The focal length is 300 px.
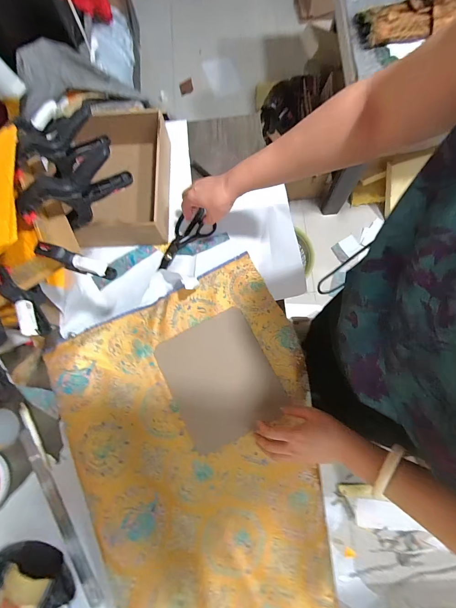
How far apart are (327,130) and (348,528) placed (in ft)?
4.172

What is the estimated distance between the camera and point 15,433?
1.851ft

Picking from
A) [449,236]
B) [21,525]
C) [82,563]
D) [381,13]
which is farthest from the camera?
[381,13]

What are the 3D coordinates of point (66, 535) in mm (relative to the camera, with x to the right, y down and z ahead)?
(-290, 416, 532)

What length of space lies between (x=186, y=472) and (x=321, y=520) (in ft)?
0.824

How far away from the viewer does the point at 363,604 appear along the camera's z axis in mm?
928

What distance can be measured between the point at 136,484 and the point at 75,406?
16.6cm

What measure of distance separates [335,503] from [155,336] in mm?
992

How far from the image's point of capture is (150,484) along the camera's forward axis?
1.646ft

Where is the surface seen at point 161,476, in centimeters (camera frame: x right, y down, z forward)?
(-11.6, 30.2, 51.7)

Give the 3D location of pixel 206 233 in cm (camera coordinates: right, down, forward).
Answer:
(-4.5, -14.5, 61.1)

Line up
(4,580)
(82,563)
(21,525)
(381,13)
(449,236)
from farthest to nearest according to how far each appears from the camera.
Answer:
(381,13)
(21,525)
(82,563)
(4,580)
(449,236)

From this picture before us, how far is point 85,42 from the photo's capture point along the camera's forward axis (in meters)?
0.928

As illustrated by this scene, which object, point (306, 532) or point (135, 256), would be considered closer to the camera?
point (306, 532)

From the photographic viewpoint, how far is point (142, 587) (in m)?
0.437

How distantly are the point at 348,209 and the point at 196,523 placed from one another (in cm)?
129.3

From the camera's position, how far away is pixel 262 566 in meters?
0.499

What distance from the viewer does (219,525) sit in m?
0.519

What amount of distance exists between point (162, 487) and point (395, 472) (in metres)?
0.367

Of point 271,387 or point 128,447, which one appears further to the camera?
point 271,387

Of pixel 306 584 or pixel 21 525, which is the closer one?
pixel 306 584

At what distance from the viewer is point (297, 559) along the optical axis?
0.497m

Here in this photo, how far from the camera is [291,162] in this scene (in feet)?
1.339
